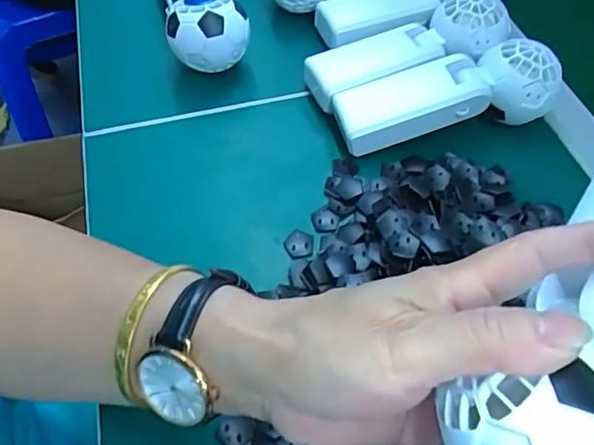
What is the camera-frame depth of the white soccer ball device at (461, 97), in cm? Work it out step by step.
Edge pixels: (338, 127), (562, 68)
Physical span across the view ~ 16.9 cm
Span in pixels = sqrt((562 - 338)**2 + (127 - 68)**2) = 232 px
Focal length ~ 530 px
Distance from the camera = focal length * physical span / span in pixels = 530 * 16.9 / 232 = 38.6 cm
